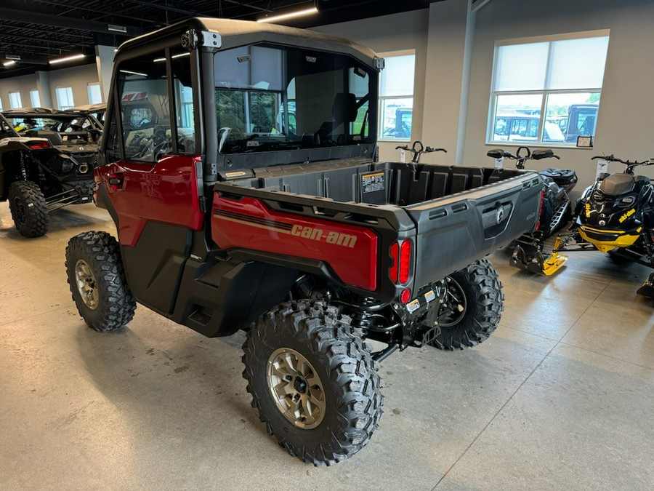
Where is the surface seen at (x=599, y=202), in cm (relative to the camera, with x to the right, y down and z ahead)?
(277, -44, 462)

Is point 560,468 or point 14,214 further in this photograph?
point 14,214

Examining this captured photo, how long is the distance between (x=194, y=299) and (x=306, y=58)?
1.70 m

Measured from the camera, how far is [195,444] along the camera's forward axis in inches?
95.4

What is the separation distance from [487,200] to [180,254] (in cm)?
178

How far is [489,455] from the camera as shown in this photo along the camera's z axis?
232cm

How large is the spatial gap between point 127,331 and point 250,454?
75.6 inches

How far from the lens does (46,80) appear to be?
2367 centimetres

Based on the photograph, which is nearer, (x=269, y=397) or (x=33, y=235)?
(x=269, y=397)

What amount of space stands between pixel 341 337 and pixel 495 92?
8750mm

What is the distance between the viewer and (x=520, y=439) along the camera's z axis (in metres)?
2.44

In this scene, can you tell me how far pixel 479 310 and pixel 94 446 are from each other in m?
2.44

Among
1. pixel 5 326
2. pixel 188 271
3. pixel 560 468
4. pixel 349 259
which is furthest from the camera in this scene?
pixel 5 326

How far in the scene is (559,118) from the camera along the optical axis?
8844 mm

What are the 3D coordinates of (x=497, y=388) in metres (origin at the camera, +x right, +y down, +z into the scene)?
(1.09, 0.91, 2.92)

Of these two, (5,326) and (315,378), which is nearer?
(315,378)

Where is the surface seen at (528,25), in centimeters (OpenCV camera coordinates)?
(380, -415, 858)

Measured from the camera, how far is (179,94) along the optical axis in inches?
100

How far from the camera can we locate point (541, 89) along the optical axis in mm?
8914

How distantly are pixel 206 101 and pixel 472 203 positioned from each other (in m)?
1.46

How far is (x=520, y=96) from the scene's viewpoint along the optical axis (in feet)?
30.1

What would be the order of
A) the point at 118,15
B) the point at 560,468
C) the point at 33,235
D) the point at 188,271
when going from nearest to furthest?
the point at 560,468 < the point at 188,271 < the point at 33,235 < the point at 118,15

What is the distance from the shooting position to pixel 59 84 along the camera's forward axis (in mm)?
23141
